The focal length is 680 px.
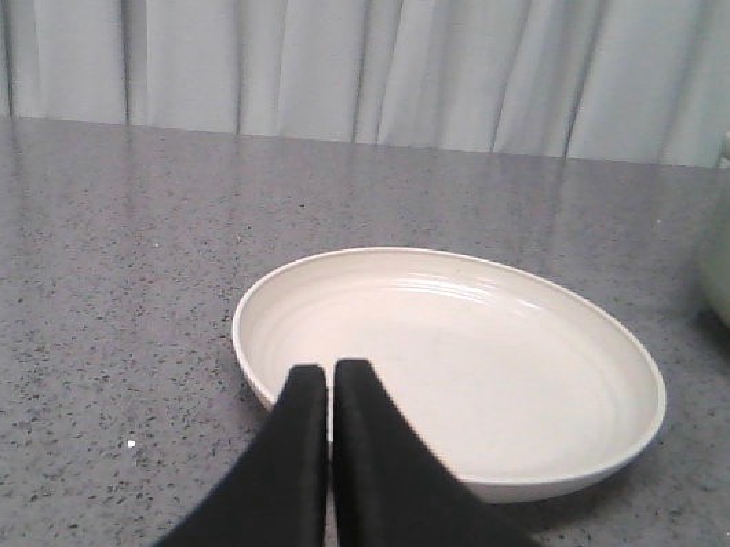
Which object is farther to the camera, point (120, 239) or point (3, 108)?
point (3, 108)

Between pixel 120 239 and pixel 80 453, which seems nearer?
pixel 80 453

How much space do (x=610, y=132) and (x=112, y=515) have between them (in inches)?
27.21

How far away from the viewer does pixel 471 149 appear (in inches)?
30.56

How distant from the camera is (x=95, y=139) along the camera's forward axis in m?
0.666

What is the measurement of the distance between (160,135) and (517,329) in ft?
1.545

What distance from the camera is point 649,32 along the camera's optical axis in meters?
0.726

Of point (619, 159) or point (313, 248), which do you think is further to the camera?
point (619, 159)

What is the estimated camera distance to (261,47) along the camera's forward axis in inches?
28.24

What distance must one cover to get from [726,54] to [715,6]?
0.187 feet

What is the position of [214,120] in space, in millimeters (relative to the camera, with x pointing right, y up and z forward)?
(-166, 169, 734)

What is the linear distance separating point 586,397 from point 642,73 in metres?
0.538

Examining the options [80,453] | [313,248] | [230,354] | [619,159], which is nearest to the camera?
[80,453]

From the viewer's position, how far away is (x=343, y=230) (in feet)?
1.687

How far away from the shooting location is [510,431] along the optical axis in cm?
30.3

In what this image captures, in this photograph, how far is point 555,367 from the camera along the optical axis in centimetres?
35.0

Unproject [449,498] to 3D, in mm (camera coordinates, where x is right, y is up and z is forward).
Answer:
(9, -25, 77)

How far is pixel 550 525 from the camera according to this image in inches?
10.44

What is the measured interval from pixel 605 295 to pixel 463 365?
0.159 meters

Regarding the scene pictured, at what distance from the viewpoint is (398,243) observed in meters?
0.505

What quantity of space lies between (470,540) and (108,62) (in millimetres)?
735

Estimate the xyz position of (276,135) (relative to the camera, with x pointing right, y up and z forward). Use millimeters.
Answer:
(-99, 153, 745)

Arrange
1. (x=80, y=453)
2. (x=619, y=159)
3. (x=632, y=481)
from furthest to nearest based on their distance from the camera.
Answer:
1. (x=619, y=159)
2. (x=632, y=481)
3. (x=80, y=453)
